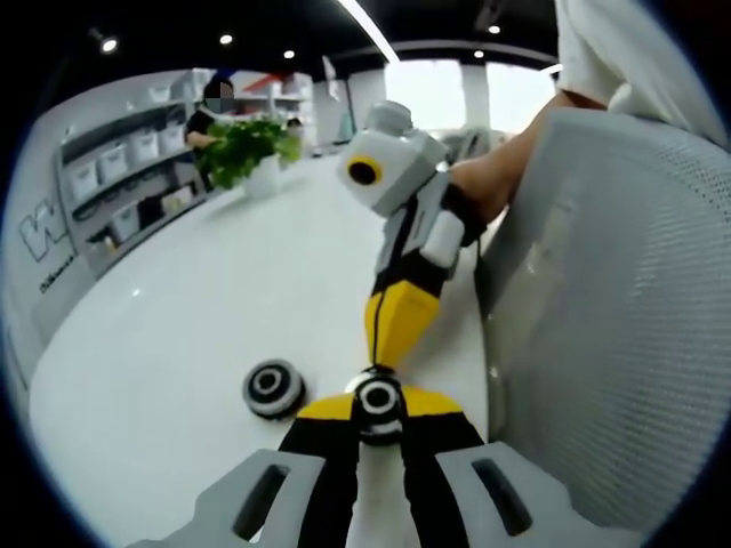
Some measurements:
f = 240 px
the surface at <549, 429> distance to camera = 93 millimetres
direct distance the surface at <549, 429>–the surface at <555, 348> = 51 millimetres
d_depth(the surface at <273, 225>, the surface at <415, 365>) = 284 millimetres
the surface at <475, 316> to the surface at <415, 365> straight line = 70 millimetres
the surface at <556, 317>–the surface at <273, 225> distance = 470 millimetres
